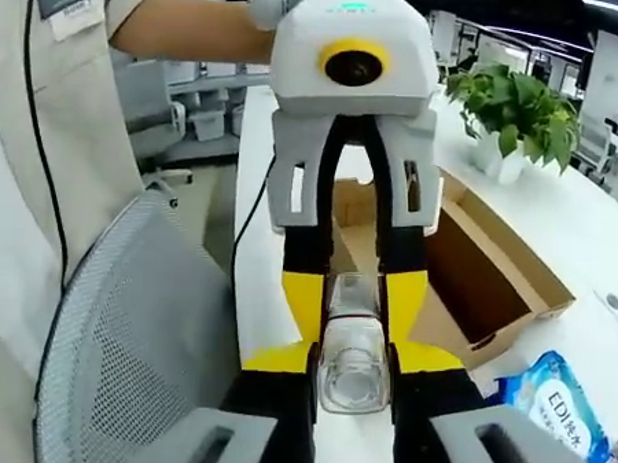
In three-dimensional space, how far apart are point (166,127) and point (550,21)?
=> About 650 cm.
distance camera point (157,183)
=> About 191 cm.
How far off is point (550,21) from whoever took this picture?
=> About 290 cm.
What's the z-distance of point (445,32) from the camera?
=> About 463 cm.
